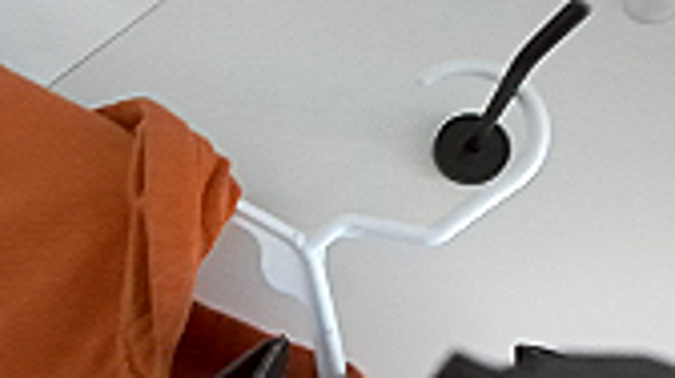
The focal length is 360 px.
Q: Camera distance of the spot at (x=508, y=199)?
A: roughly 241 mm
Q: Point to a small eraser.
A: I can't answer that: there isn't a small eraser in the photo.
Q: camera distance: the spot at (x=158, y=235) less than the black wall hook? True or false?
A: true
Q: Checking: how far is the spot at (x=443, y=307) from the spot at (x=592, y=223)?
A: roughly 111 mm
